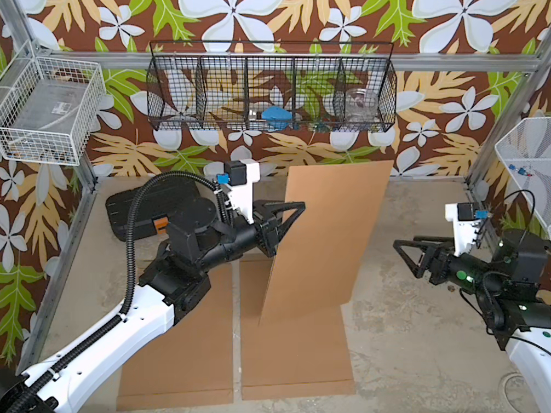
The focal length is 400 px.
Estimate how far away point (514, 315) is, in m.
0.56
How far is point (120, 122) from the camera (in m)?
1.11
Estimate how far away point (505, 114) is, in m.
1.07
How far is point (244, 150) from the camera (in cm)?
118.6
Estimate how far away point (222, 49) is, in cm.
94.5
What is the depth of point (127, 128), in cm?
112.6
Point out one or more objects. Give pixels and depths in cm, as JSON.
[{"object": "black wire basket", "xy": [282, 86], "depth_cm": 101.1}, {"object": "blue object in basket", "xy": [277, 118], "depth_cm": 95.8}, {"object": "white wire basket", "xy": [65, 102], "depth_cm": 88.7}]
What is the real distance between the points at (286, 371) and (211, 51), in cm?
75.0
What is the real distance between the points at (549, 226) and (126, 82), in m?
0.98
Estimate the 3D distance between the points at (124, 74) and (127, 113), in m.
0.12
